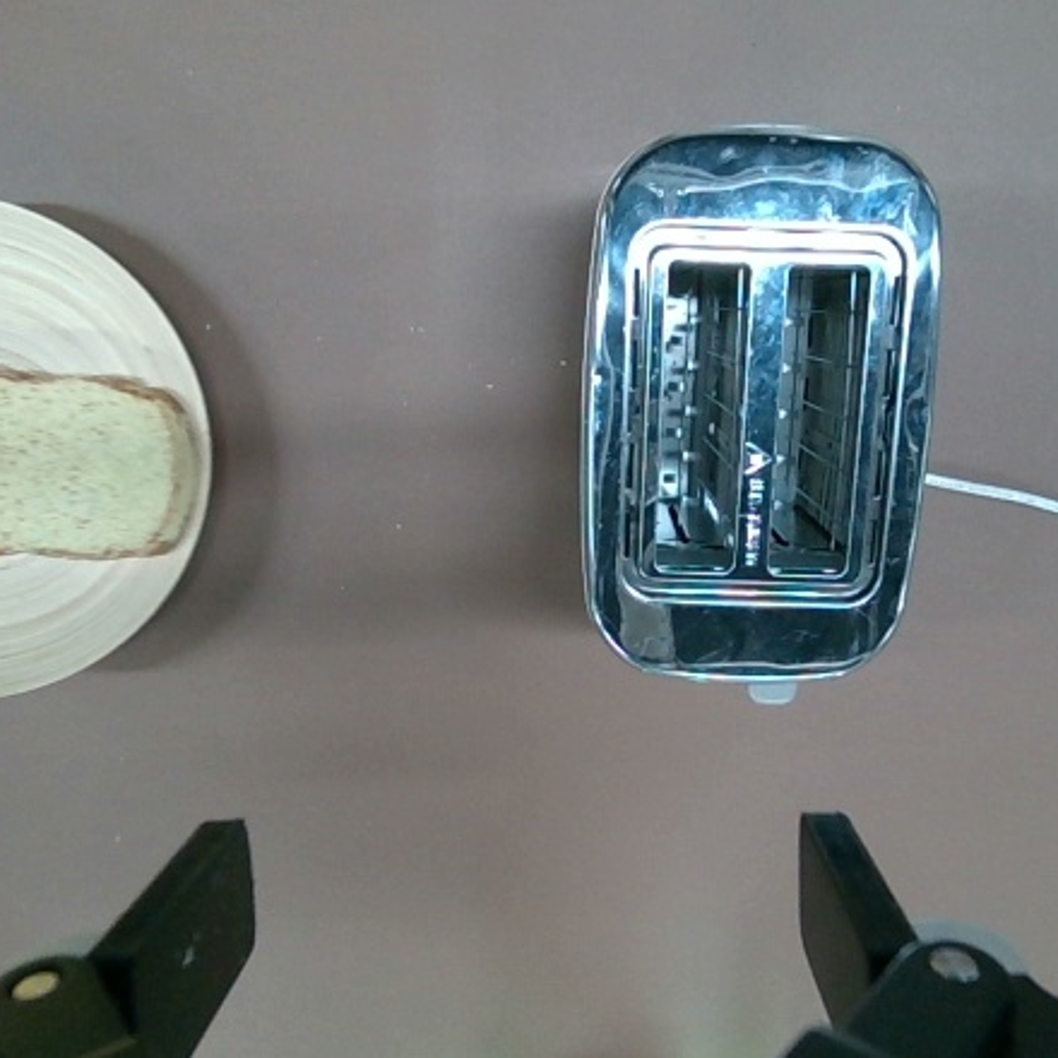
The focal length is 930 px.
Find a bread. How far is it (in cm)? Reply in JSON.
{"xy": [78, 465], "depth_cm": 58.0}
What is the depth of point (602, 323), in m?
0.406
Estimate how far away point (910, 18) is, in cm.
54.7
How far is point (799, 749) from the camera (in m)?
0.637
